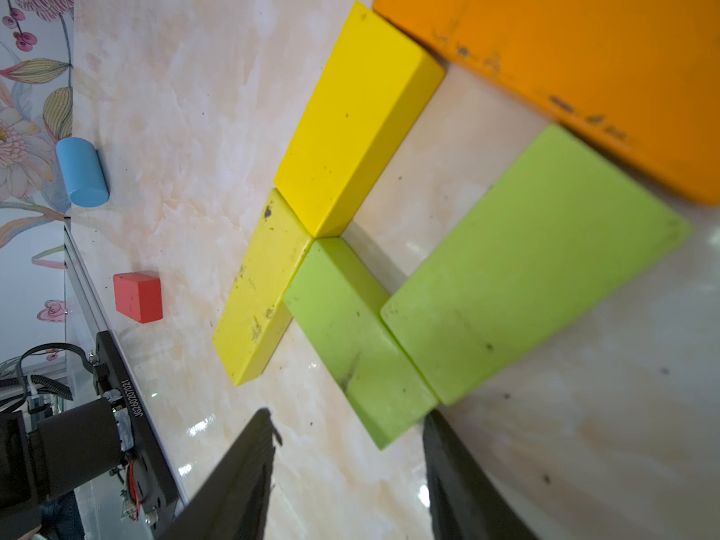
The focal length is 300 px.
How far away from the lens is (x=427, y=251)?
9.5 centimetres

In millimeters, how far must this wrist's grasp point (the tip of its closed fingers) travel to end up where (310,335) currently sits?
33

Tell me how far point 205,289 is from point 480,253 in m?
0.167

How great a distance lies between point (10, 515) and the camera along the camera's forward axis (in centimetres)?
21.5

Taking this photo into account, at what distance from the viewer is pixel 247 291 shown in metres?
0.131

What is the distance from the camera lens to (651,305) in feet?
0.217

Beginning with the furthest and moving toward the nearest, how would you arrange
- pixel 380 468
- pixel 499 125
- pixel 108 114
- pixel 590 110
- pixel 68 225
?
pixel 68 225
pixel 108 114
pixel 380 468
pixel 499 125
pixel 590 110

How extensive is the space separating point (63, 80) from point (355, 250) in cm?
48.6

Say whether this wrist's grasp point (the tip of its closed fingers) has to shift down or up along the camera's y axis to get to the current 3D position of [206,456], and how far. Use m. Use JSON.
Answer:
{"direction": "down", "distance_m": 0.070}

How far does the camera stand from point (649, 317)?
0.067m

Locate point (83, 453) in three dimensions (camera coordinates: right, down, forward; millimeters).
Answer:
(-235, 145, 254)

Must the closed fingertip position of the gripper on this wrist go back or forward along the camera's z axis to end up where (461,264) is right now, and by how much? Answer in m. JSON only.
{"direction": "back", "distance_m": 0.022}

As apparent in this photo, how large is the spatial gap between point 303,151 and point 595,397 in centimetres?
10.4

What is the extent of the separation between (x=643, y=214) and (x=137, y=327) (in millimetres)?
332

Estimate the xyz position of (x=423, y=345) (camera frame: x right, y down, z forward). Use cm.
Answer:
(1.7, 1.9, 8.3)

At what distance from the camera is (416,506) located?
0.107 metres

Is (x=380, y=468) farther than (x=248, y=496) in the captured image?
Yes

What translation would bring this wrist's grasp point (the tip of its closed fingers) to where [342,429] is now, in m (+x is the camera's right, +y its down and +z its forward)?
(-0.006, 0.013, 0.029)

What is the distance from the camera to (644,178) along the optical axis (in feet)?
0.204

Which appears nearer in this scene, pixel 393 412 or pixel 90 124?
pixel 393 412

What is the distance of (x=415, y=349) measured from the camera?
3.32 inches

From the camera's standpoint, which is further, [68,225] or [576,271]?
[68,225]

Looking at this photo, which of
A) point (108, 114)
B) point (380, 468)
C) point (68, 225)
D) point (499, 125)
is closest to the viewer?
point (499, 125)

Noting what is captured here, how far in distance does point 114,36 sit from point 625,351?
1.211 ft

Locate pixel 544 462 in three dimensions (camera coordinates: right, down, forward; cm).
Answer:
(4.8, 4.7, 8.2)

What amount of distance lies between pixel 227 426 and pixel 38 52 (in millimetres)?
458

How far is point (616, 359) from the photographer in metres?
0.071
